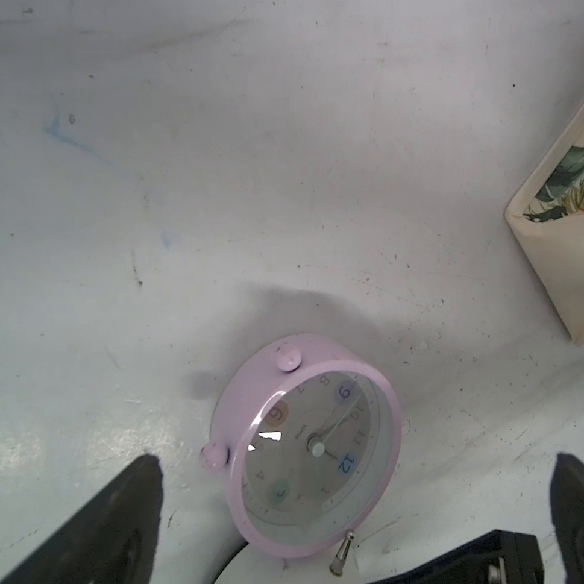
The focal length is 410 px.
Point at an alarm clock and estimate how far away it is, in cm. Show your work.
Location: (303, 446)
Edge pixels: (222, 393), (378, 500)
Apparent span = √((378 − 222)² + (500 − 393)²) = 189 px
Real span ≈ 8.8 cm
Distance from the camera = focal length × real span / apparent span = 410 × 8.8 / 189 = 19.1 cm
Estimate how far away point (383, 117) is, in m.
0.218
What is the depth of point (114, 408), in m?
0.166
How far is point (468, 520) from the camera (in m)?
0.285
